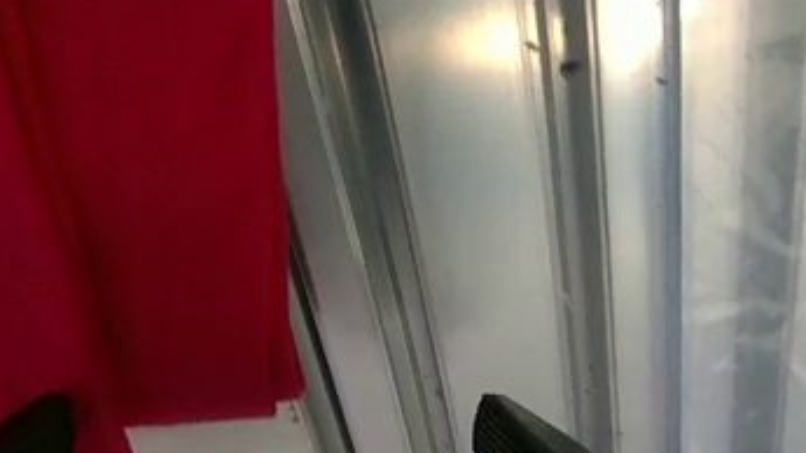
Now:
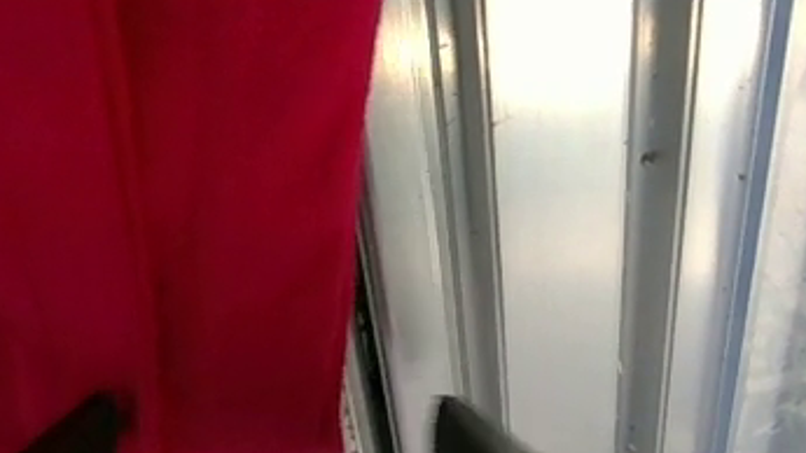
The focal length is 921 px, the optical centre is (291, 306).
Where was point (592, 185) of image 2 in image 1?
[494, 93]
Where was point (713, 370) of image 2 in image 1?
[658, 298]
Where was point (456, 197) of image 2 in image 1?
[349, 109]
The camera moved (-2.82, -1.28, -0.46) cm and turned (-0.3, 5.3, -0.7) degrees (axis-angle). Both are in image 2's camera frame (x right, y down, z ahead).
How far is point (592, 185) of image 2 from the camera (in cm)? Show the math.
Same point in image 1: (494, 93)
Lens distortion: small
With the camera's turn undone = (494, 93) rotated by (0.3, -5.3, 0.7) degrees = (409, 93)
Disparity in x = 409 - 592 = -183 px
Pixels from centre = 409 - 291 = 118 px
Depth = (focal length * move right - pixels from centre * move ahead) / disparity = (921 * (-2.82) - 118 * (-0.46)) / (-183) = (-2597.22 - (-54.28)) / (-183) = -2542.94 / (-183) = 13.9 cm
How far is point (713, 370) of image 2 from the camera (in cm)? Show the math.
Same point in image 1: (658, 298)
Lens distortion: small
With the camera's turn undone = (658, 298) rotated by (0.3, -5.3, 0.7) degrees = (563, 297)
Disparity in x = 563 - 713 = -150 px
Pixels from centre = 563 - 291 = 272 px
Depth = (focal length * move right - pixels from centre * move ahead) / disparity = (921 * (-2.82) - 272 * (-0.46)) / (-150) = (-2597.22 - (-125.12)) / (-150) = -2472.1 / (-150) = 16.5 cm
